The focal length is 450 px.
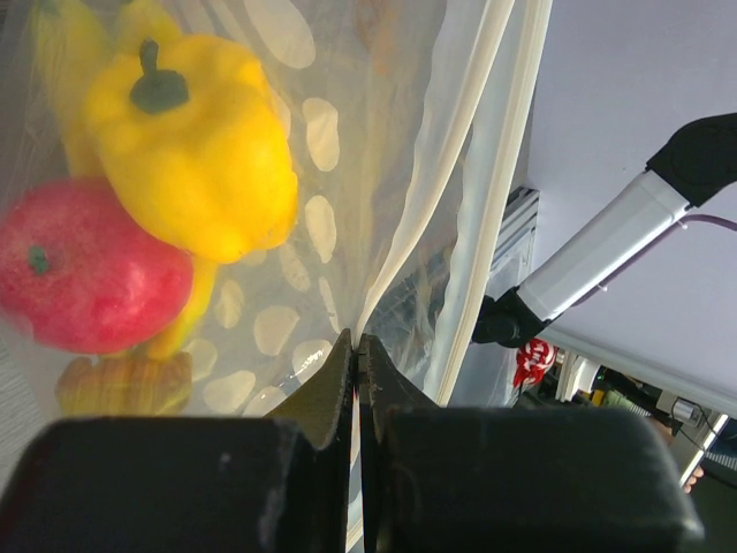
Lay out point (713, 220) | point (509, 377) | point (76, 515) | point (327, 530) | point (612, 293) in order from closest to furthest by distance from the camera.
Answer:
point (76, 515), point (327, 530), point (713, 220), point (612, 293), point (509, 377)

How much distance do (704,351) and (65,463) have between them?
36.58 inches

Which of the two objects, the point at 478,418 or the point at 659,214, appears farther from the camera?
the point at 659,214

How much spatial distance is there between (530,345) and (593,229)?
0.56 meters

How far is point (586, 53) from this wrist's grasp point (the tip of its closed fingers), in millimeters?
666

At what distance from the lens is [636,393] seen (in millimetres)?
1342

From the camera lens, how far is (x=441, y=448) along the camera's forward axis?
0.113ft

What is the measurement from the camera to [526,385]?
3.587 ft

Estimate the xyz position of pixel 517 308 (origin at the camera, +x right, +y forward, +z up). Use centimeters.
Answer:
(18.0, 54.9, -3.5)

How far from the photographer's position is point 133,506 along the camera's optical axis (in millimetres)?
29

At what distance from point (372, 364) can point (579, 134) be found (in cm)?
71.8

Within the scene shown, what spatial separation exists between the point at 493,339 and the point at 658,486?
0.57 metres

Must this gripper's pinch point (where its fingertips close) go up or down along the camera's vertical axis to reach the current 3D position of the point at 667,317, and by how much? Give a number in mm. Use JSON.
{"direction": "down", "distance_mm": 46}

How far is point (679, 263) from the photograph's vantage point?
0.70 metres

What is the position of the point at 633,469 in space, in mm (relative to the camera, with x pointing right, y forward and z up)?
(19, 32, -13)

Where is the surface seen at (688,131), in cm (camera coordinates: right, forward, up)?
(28.0, 39.2, 12.9)

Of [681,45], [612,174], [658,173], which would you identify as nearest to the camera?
[658,173]

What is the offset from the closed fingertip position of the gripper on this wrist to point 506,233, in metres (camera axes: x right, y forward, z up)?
(0.229, 0.598, 0.094)

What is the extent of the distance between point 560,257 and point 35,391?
48.5 cm

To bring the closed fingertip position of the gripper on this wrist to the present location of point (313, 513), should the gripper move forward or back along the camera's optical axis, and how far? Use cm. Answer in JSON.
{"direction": "back", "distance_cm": 9.6}

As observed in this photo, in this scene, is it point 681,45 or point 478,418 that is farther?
point 681,45

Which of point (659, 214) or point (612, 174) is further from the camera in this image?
point (612, 174)

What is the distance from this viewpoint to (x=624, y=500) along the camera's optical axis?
0.099ft

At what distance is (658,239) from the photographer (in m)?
0.45

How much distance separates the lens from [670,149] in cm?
40.4

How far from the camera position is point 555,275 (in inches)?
20.10

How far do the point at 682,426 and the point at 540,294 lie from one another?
2.352 ft
